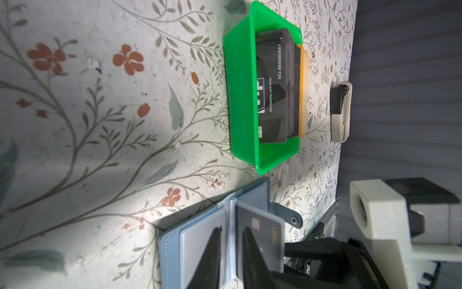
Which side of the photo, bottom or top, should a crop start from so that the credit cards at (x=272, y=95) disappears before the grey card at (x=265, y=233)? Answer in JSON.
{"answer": "top"}

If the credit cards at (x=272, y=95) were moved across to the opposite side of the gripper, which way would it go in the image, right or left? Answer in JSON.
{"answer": "left"}

